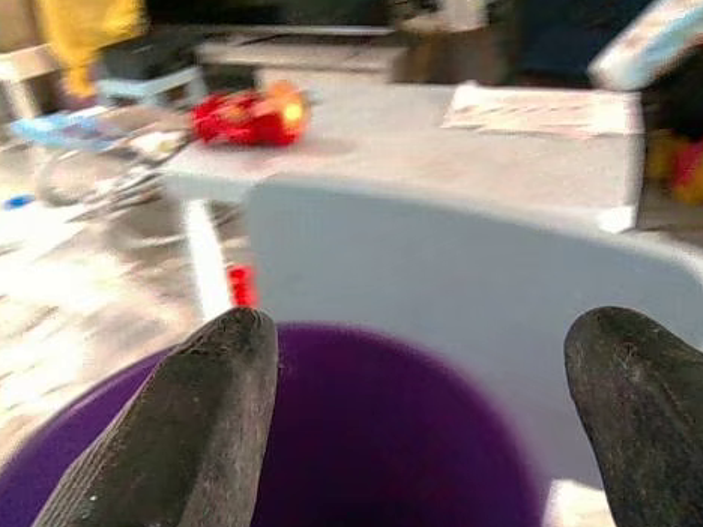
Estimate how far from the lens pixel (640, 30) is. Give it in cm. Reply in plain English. Pixel (640, 30) has a depth from the camera of 129.5 centimetres.
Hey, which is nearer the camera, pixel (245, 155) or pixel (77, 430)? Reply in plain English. Between pixel (245, 155) and pixel (77, 430), the one closer to the camera is pixel (77, 430).
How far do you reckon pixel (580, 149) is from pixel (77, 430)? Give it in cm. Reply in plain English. Pixel (580, 149) and pixel (77, 430) sit about 82.3 centimetres from each other.
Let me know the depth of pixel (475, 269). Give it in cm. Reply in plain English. Pixel (475, 269) is at a depth of 43.5 centimetres.
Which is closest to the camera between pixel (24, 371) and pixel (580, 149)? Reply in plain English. Of pixel (24, 371) and pixel (580, 149), the camera is closer to pixel (580, 149).
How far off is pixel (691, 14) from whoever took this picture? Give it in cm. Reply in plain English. The distance from the camera to pixel (691, 14) is 122.8 centimetres.
